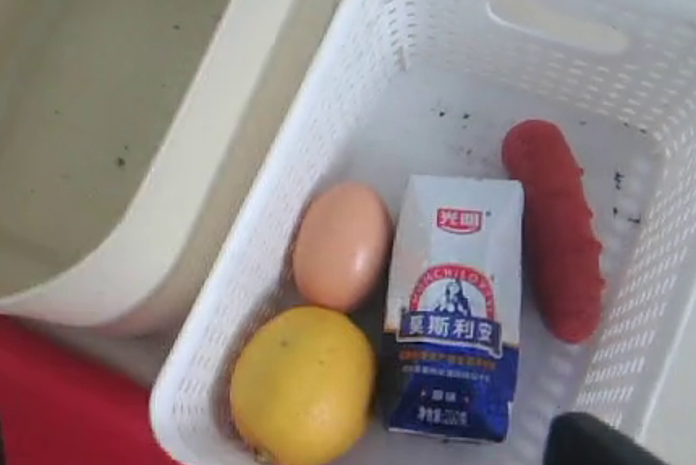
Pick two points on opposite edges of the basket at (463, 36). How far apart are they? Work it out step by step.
True span ≈ 14.5 cm
Edges: (263, 169), (674, 344)
Span in pixels = √((674 - 263)² + (344 - 169)²) = 447 px
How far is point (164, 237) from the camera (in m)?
0.273
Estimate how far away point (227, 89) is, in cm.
27.1
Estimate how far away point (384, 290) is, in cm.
33.3
